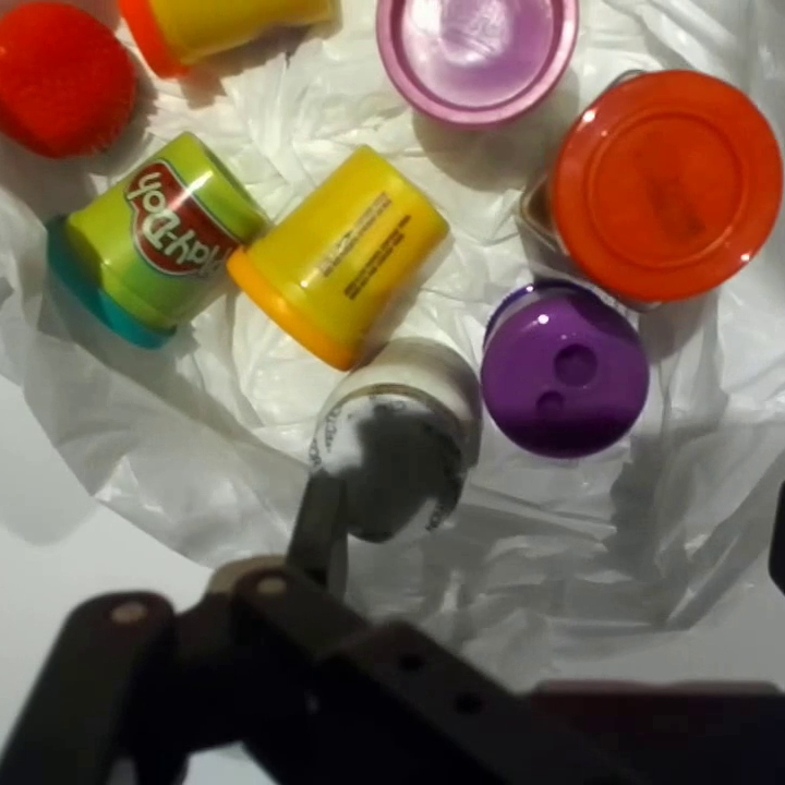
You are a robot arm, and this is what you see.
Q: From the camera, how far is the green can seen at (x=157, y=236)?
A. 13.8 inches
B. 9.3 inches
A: B.
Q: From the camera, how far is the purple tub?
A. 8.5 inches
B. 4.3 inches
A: A.
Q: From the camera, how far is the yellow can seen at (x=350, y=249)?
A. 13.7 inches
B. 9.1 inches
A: B.
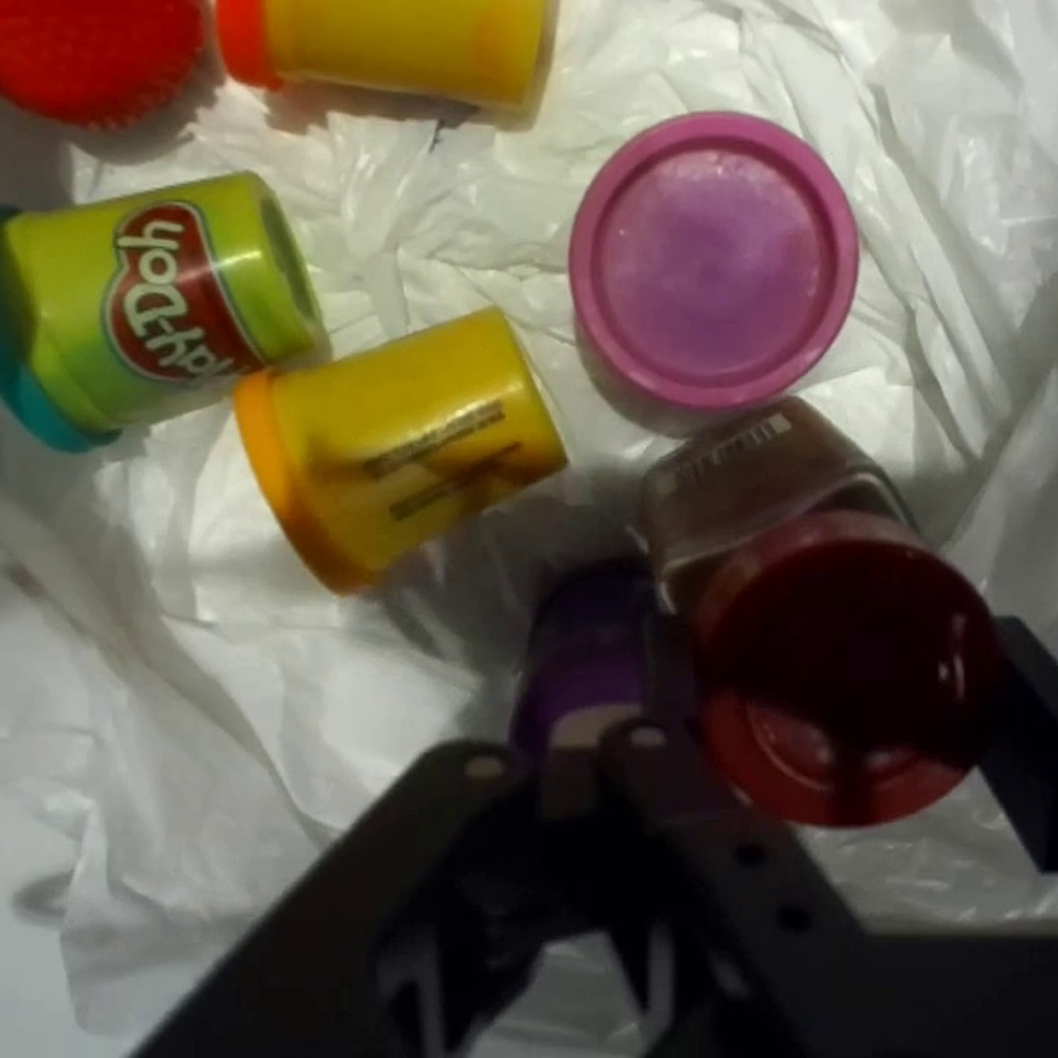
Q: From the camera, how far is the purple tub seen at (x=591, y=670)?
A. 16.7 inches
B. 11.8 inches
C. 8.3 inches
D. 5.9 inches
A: C.
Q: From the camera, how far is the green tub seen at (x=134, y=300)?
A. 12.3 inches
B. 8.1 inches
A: B.
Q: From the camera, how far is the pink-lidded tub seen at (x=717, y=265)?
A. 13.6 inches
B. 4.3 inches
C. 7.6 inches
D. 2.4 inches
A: C.
